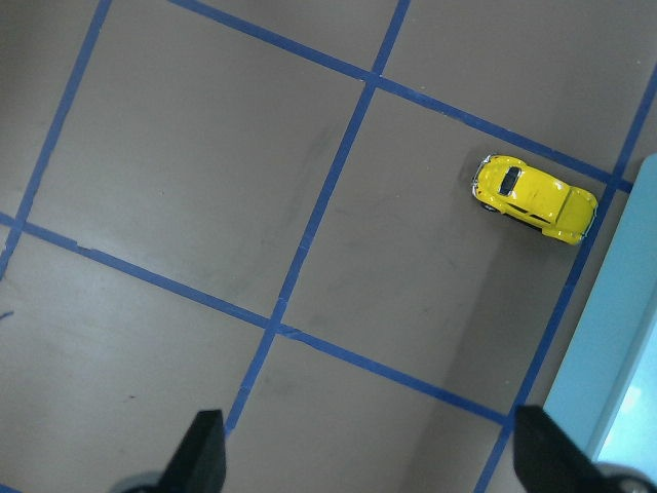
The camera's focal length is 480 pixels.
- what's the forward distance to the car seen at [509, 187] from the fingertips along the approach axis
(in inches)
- around 10.0 in
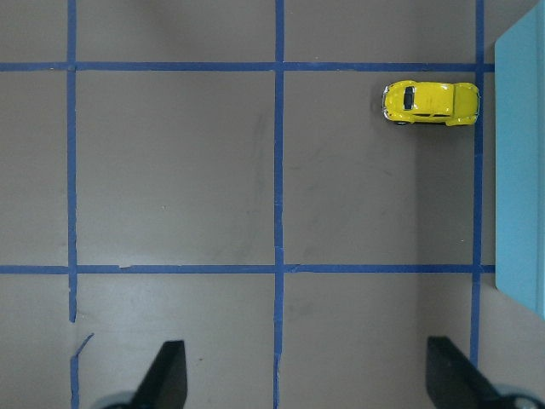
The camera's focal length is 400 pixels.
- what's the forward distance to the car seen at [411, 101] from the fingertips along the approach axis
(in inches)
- around 11.6 in
